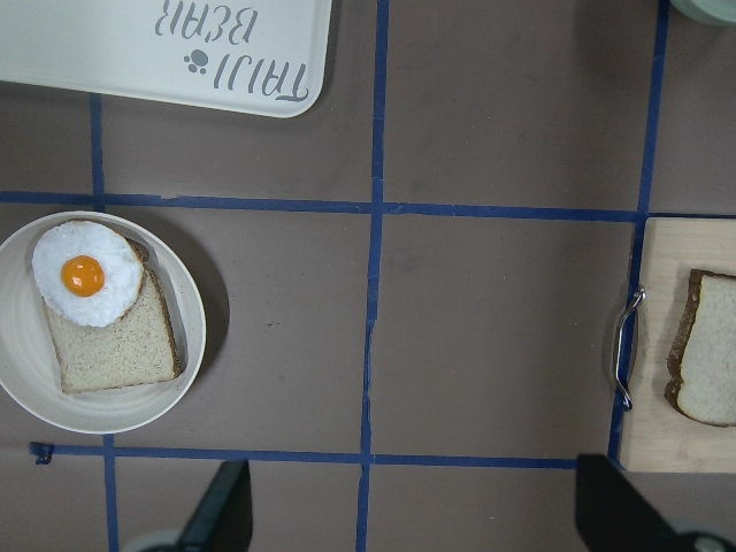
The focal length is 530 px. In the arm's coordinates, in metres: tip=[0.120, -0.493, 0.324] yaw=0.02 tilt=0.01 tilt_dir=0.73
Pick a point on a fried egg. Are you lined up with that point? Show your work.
Fried egg: pixel (87, 269)
Where the gripper would land: (380, 302)
Offset right in the picture ≈ -0.246 m
Offset up in the picture ≈ 0.040 m
Picture right, in the arm's axes = (cos(yaw), sin(yaw)) = (cos(0.02), sin(0.02)) = (1.000, 0.020)
Picture up, in the arm's axes = (-sin(yaw), cos(yaw)) = (-0.020, 1.000)
Move = offset right × picture right + offset up × picture up = -0.246 × (1.000, 0.020) + 0.040 × (-0.020, 1.000) = (-0.247, 0.035) m
Target = tip + move = (0.120, -0.493) + (-0.247, 0.035) = (-0.127, -0.458) m
Length of the move = √((-0.247)² + 0.035²) = 0.249 m
Lined up (within 0.02 m)? 0.249 ≥ 0.02, so no
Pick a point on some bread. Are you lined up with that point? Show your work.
Bread: pixel (702, 362)
Where the gripper would land: (380, 302)
Offset right in the picture ≈ 0.284 m
Offset up in the picture ≈ -0.060 m
Picture right, in the arm's axes = (cos(yaw), sin(yaw)) = (cos(0.02), sin(0.02)) = (1.000, 0.020)
Picture up, in the arm's axes = (-sin(yaw), cos(yaw)) = (-0.020, 1.000)
Move = offset right × picture right + offset up × picture up = 0.284 × (1.000, 0.020) + (-0.060) × (-0.020, 1.000) = (0.285, -0.054) m
Target = tip + move = (0.120, -0.493) + (0.285, -0.054) = (0.405, -0.547) m
Length of the move = √(0.285² + (-0.054)²) = 0.290 m
Lined up (within 0.02 m)? 0.290 ≥ 0.02, so no
